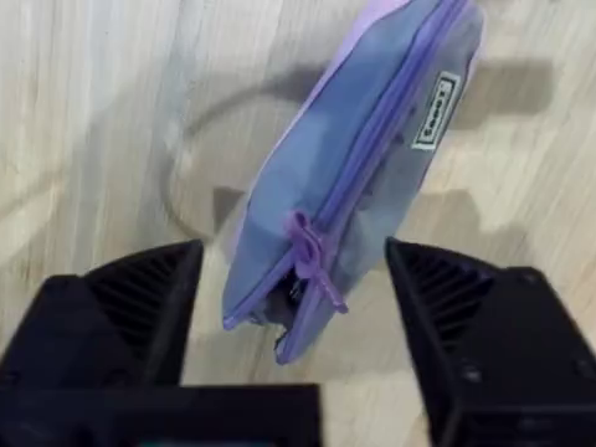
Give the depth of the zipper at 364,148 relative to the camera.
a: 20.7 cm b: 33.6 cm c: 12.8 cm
a
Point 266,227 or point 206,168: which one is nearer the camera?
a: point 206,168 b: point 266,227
b
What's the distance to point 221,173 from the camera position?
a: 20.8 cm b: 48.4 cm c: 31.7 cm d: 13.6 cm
c
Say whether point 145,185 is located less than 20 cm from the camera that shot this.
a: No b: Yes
a
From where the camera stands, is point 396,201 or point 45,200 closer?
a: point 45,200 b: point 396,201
b
